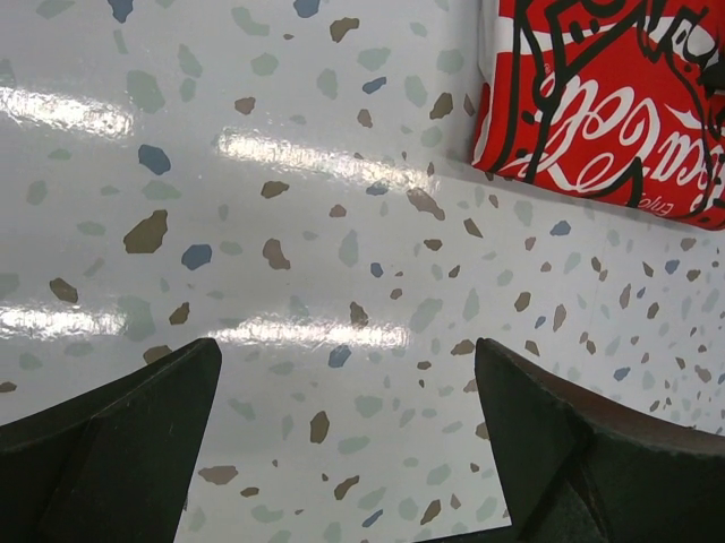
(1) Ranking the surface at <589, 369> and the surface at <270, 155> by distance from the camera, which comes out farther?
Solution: The surface at <589, 369>.
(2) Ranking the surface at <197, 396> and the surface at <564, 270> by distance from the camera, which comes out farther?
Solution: The surface at <564, 270>.
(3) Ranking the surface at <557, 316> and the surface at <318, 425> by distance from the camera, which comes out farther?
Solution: The surface at <557, 316>.
